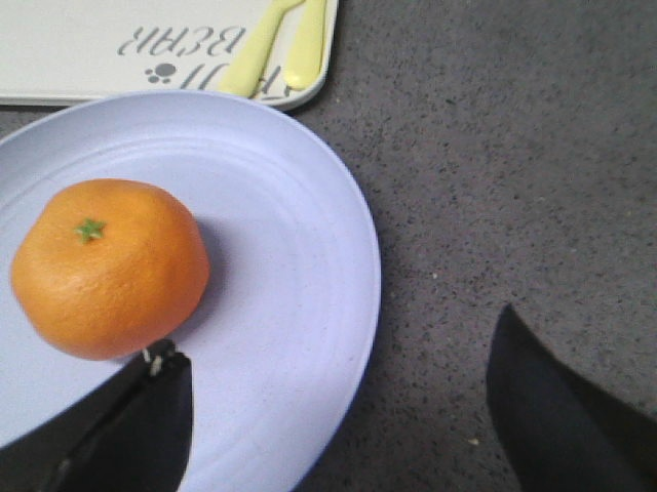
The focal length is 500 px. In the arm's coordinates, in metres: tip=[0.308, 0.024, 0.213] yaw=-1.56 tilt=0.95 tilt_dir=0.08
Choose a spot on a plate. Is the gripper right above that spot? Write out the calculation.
Plate: pixel (298, 297)
Going straight down, the gripper lands at: (362, 457)
Offset right in the image: about -0.025 m
Offset up in the image: about 0.066 m
Image right, in the arm's axes = (cos(yaw), sin(yaw)) = (cos(-1.56), sin(-1.56)) = (0.011, -1.000)
Image up, in the arm's axes = (-sin(yaw), cos(yaw)) = (1.000, 0.011)
Move = offset right * image right + offset up * image up = -0.025 * (0.011, -1.000) + 0.066 * (1.000, 0.011) = (0.066, 0.026) m
New position = tip + move = (0.308, 0.024) + (0.066, 0.026) = (0.374, 0.050) m
Length of the move = sqrt(0.066^2 + 0.026^2) = 0.071 m
Lined up (within 0.02 m)? 0.071 >= 0.02, so no
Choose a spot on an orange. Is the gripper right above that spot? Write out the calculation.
Orange: pixel (108, 267)
Going straight down, the gripper lands at: (362, 457)
Offset right in the image: about -0.083 m
Offset up in the image: about 0.053 m
Image right, in the arm's axes = (cos(yaw), sin(yaw)) = (cos(-1.56), sin(-1.56)) = (0.011, -1.000)
Image up, in the arm's axes = (-sin(yaw), cos(yaw)) = (1.000, 0.011)
Move = offset right * image right + offset up * image up = -0.083 * (0.011, -1.000) + 0.053 * (1.000, 0.011) = (0.052, 0.084) m
New position = tip + move = (0.308, 0.024) + (0.052, 0.084) = (0.360, 0.108) m
Length of the move = sqrt(0.052^2 + 0.084^2) = 0.099 m
Lined up (within 0.02 m)? 0.099 >= 0.02, so no
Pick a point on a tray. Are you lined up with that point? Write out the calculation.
Tray: pixel (61, 52)
Going straight down, the gripper lands at: (362, 457)
Offset right in the image: about -0.187 m
Offset up in the image: about 0.254 m
Image right, in the arm's axes = (cos(yaw), sin(yaw)) = (cos(-1.56), sin(-1.56)) = (0.011, -1.000)
Image up, in the arm's axes = (-sin(yaw), cos(yaw)) = (1.000, 0.011)
Move = offset right * image right + offset up * image up = -0.187 * (0.011, -1.000) + 0.254 * (1.000, 0.011) = (0.252, 0.190) m
New position = tip + move = (0.308, 0.024) + (0.252, 0.190) = (0.560, 0.214) m
Length of the move = sqrt(0.252^2 + 0.190^2) = 0.316 m
Lined up (within 0.02 m)? 0.316 >= 0.02, so no
